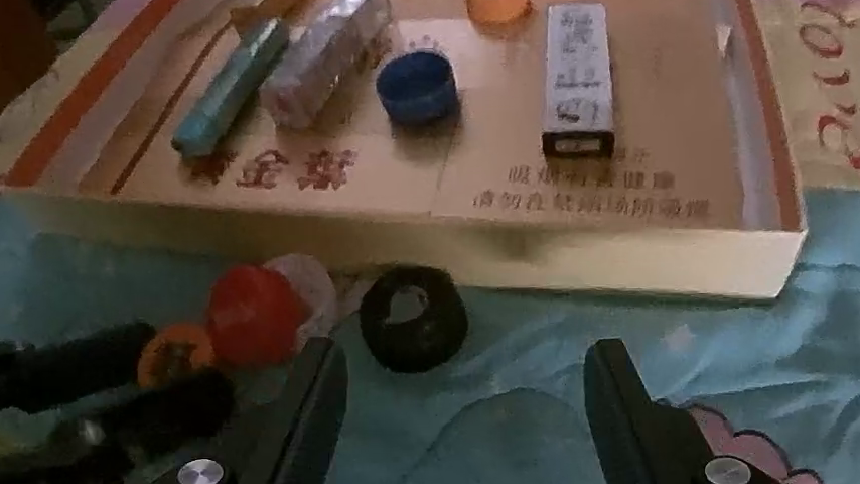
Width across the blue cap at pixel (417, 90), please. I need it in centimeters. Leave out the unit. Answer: 2.9
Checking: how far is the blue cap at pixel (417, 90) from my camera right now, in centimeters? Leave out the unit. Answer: 23.7
